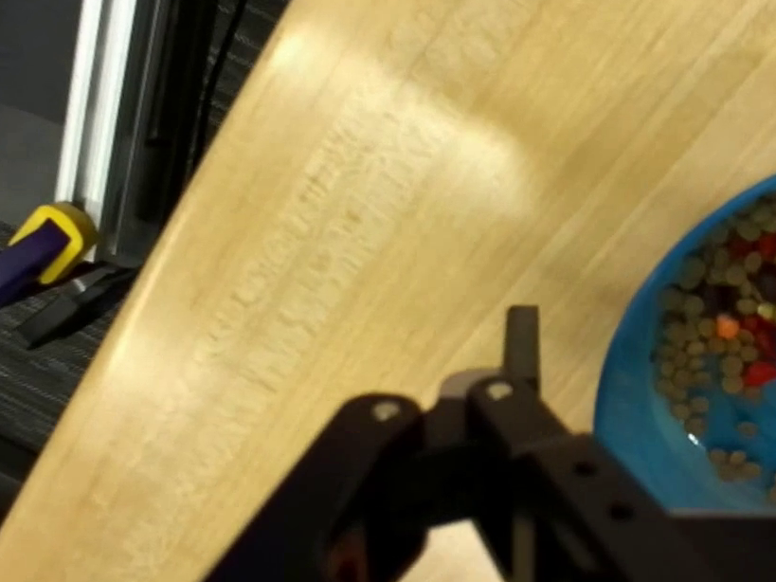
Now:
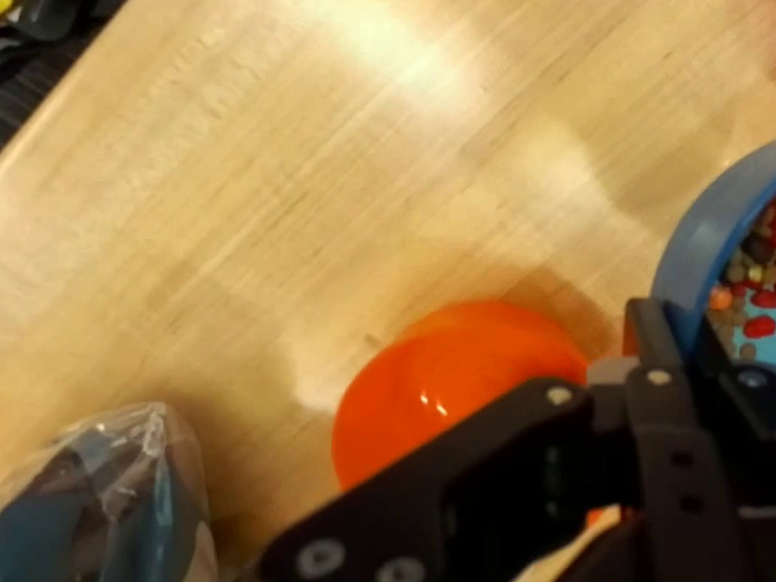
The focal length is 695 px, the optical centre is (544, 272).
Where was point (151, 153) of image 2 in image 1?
[200, 442]
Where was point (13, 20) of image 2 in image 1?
[89, 259]
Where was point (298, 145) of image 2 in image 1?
hidden
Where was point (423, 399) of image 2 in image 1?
out of view
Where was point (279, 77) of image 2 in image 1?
[343, 322]
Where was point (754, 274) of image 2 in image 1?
moved
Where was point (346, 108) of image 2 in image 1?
[436, 348]
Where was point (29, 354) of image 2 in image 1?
out of view
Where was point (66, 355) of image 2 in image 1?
out of view
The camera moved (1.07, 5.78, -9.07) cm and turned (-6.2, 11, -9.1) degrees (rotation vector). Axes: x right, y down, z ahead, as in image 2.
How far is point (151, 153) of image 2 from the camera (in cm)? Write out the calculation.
Match in image 1: (200, 442)
Lens distortion: small
Without the rotation = (200, 442) rotated by (6.2, -11, 9.1) degrees = (2, 307)
Shift in y = 307 - 153 = 154 px
Pixels from centre = 307 - 272 = 35 px
Depth = (focal length × move down - pixels from centre × move ahead) / shift = (695 × 5.78 - 35 × (-9.07)) / 154 = (4017.1 - (-317.45)) / 154 = 4334.55 / 154 = 28.1 cm
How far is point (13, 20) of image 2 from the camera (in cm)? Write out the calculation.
Match in image 1: (89, 259)
Lens distortion: small
Without the rotation = (89, 259) rotated by (6.2, -11, 9.1) degrees = (-125, 77)
Shift in x = -125 - 13 = -138 px
Pixels from centre = -125 - 544 = -669 px
Depth = (focal length × move right - pixels from centre × move ahead) / shift = (695 × 1.07 - (-669) × (-9.07)) / (-138) = (743.65 - 6067.83) / (-138) = -5324.18 / (-138) = 38.6 cm
